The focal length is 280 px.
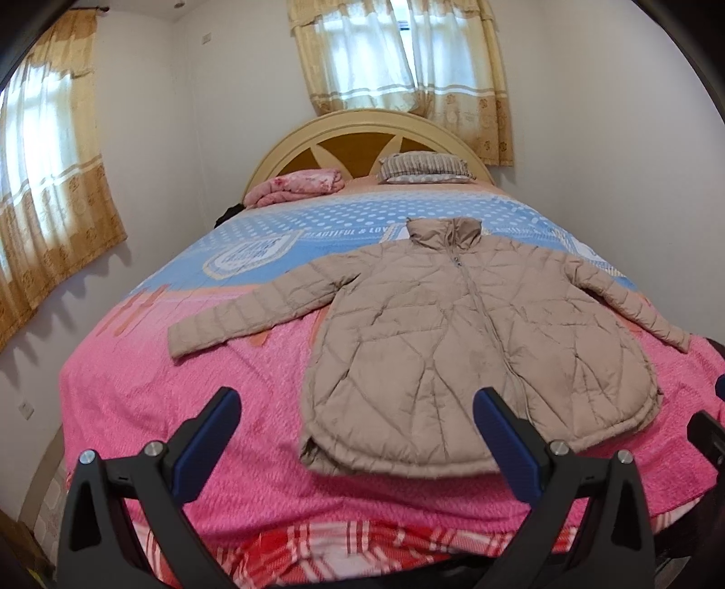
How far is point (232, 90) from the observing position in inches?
62.05

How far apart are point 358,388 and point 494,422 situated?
23.4 centimetres

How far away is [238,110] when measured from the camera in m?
1.684

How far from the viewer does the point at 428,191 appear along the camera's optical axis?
1342 mm

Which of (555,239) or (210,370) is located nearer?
(210,370)

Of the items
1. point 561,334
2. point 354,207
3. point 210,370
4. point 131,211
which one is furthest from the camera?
point 131,211

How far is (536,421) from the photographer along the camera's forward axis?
0.795 ft

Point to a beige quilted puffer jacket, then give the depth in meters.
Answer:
(458, 344), 0.350 meters

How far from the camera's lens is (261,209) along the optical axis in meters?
1.468

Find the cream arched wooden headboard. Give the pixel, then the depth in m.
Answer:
[362, 135], 1.714 m

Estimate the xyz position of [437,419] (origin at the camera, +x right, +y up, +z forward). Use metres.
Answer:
(0.087, -0.118, 0.269)

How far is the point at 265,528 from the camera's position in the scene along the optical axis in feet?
0.735

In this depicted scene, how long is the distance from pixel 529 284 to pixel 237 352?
1.802 ft

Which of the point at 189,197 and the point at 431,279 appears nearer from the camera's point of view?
the point at 431,279

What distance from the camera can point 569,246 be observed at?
2.136ft

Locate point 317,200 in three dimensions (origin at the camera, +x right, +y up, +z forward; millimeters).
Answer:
(-205, 576, 1402)

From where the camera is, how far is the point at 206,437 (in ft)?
0.257

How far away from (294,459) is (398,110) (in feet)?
6.928

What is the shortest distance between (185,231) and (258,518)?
7.874 ft
